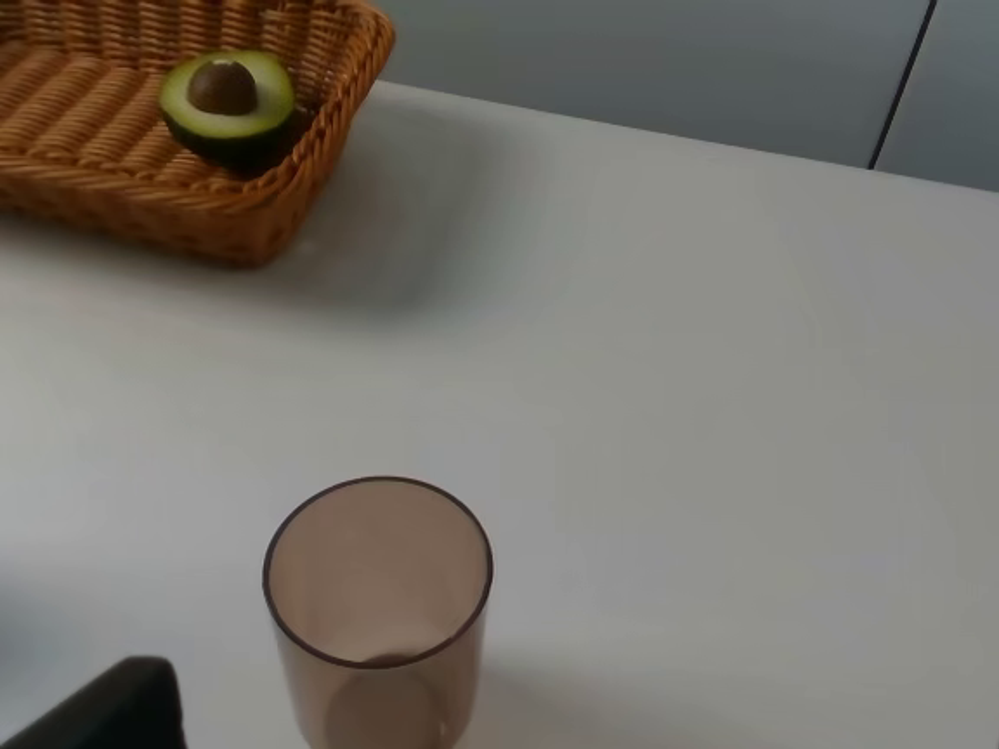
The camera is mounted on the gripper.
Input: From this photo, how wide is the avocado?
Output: Around 7cm across.
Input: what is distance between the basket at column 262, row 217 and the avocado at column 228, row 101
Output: Straight line: 9cm.
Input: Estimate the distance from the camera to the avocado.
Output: Somewhere near 54cm.
